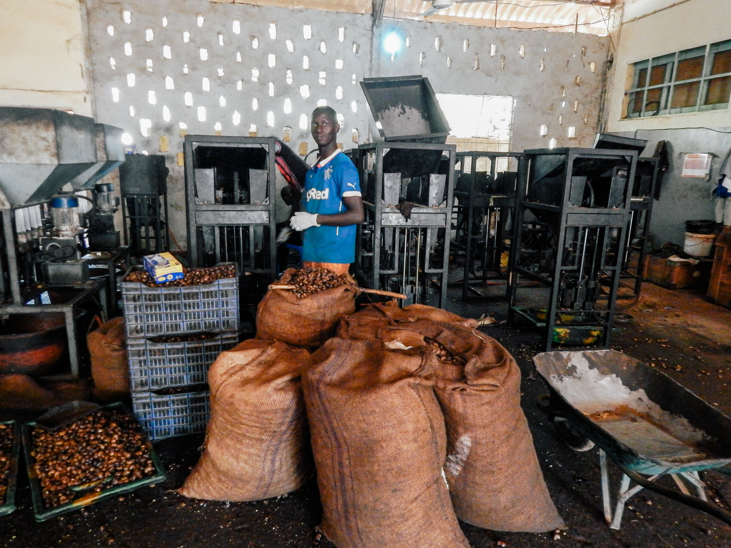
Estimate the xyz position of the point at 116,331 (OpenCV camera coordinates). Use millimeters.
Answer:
(-1446, 336, 2783)

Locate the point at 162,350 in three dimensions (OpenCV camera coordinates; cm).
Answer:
(-104, 40, 246)

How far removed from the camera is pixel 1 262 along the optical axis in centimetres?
289

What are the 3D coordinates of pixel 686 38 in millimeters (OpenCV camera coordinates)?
(4837, -3553, 7219)

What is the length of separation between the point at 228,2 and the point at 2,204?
18.9 ft

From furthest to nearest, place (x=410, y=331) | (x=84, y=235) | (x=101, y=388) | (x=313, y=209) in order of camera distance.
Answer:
(x=84, y=235) → (x=313, y=209) → (x=101, y=388) → (x=410, y=331)

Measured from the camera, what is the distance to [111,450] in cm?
227

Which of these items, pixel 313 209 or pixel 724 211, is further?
pixel 724 211

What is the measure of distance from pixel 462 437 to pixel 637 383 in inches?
46.6

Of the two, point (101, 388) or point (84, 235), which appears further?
point (84, 235)

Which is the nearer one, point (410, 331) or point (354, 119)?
point (410, 331)

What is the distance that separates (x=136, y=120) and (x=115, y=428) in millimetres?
6036

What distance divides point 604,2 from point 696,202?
4.06 m

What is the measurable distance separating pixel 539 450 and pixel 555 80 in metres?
7.92

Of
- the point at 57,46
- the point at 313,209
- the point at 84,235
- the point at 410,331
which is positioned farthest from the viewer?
the point at 57,46

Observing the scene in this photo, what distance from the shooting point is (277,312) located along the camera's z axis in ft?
7.93

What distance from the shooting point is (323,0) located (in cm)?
758

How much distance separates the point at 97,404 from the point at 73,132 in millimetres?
1712

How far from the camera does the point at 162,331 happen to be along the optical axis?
2438mm

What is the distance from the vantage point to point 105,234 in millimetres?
4535

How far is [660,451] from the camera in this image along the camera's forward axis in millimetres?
2029

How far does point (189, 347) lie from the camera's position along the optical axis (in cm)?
249

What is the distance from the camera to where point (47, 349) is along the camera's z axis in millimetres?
3020
